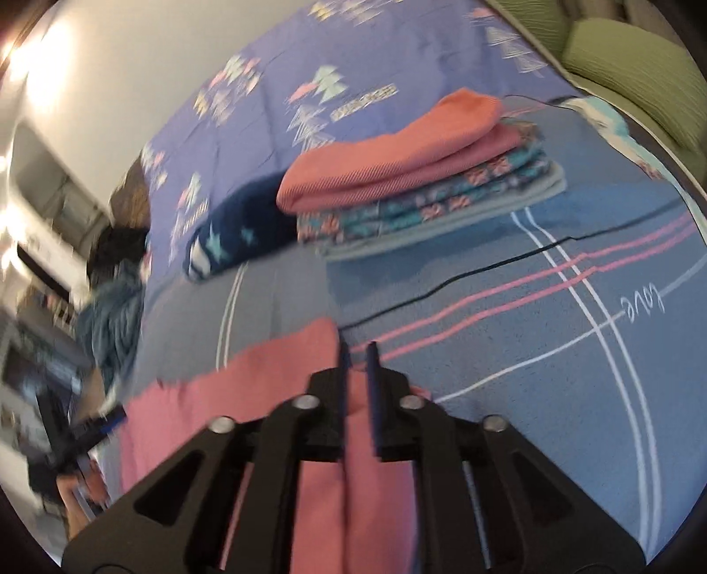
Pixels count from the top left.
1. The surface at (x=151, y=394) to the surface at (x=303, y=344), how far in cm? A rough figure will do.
It's about 27 cm.
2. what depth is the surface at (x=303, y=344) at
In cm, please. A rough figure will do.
Estimated at 20 cm.
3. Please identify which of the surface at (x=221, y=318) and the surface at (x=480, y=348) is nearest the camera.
The surface at (x=480, y=348) is the nearer one.
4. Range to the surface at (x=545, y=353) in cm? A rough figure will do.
It's about 12 cm away.
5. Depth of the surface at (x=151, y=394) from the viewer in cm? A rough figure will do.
It's about 27 cm away.
